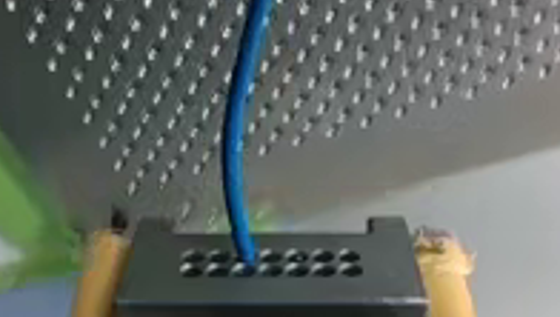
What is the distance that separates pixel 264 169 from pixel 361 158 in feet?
0.187

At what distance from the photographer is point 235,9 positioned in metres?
0.417

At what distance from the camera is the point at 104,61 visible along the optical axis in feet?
1.412

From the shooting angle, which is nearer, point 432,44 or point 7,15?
point 7,15

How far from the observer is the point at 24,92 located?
43.9cm

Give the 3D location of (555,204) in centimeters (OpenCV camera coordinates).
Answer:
(17.5, 2.9, 55.1)

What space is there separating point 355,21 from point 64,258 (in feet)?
0.788

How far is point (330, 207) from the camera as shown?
52.7 centimetres

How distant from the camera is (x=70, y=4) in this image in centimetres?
40.3

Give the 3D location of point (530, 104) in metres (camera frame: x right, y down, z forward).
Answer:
(0.140, -0.031, 0.486)

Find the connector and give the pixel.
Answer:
(270, 287)

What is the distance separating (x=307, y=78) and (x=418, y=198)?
126 mm

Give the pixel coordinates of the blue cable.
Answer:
[261, 15]

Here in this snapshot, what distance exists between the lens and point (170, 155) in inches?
19.03

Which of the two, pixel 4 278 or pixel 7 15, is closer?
pixel 7 15

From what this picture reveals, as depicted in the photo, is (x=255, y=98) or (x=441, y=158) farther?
(x=441, y=158)

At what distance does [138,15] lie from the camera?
1.361ft

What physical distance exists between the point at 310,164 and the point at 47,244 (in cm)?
16.9

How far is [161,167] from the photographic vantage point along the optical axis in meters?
0.489
